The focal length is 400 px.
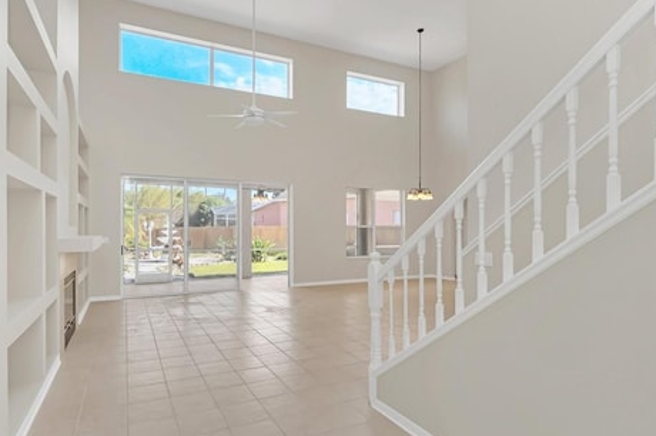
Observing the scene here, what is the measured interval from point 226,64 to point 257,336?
233 inches

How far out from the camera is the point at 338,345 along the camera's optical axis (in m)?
4.47

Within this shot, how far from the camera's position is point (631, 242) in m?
1.60

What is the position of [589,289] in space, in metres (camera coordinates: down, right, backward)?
(0.29, 1.04, -1.71)

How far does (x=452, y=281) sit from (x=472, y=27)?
671cm

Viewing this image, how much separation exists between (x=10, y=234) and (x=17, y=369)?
104cm

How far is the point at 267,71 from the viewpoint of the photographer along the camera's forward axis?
8.68m

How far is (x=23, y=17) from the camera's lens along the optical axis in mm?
2540

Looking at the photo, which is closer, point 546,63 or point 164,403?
point 164,403

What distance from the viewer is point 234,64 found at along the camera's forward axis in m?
8.27

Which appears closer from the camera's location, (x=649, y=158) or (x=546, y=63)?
(x=649, y=158)

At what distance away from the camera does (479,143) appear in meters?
4.27

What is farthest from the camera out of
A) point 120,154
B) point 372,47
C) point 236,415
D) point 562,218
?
point 372,47

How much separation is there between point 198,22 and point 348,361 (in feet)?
23.1

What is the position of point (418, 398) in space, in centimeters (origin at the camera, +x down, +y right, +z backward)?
(113, 55, -254)

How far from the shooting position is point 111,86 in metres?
6.89

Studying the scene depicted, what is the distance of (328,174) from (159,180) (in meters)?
3.81

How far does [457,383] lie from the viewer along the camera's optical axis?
2279 mm

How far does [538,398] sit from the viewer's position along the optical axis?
6.21 feet

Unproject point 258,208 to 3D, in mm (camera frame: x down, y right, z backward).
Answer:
(-276, -2145, -11898)

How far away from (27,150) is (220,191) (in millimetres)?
5432

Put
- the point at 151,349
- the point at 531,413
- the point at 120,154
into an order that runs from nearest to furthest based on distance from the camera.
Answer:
the point at 531,413, the point at 151,349, the point at 120,154
